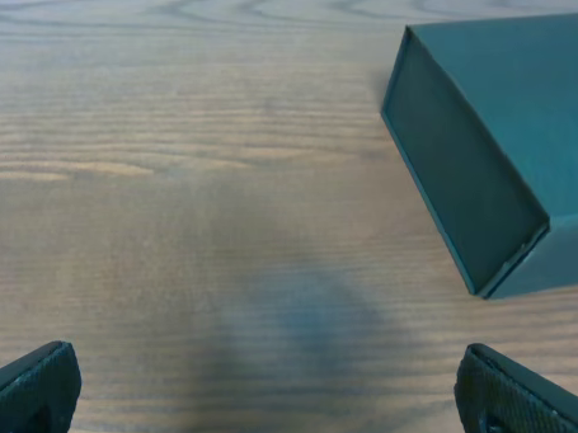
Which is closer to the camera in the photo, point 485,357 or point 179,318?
point 485,357

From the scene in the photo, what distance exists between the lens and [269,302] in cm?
24.9

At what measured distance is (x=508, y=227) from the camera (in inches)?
8.75

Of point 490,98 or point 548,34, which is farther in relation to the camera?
point 548,34

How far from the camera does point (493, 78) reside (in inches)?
10.16

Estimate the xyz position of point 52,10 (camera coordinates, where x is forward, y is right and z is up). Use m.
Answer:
(0.438, -0.261, 0.228)

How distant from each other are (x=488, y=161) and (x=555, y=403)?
7.29 inches

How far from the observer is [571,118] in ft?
0.780

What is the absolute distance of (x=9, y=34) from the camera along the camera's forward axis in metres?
0.405

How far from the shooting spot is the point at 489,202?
23.5 centimetres

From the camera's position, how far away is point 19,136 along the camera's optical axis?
31.8 cm

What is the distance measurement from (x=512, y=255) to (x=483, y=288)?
3.8 cm

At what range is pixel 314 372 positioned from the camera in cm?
22.7

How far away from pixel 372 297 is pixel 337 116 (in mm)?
170

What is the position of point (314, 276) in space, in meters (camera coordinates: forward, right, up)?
(0.263, 0.016, -0.038)

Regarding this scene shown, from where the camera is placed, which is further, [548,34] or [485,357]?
[548,34]

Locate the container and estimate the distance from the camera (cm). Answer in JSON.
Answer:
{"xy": [541, 130], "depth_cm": 23.0}

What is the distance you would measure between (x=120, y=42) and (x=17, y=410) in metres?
0.417
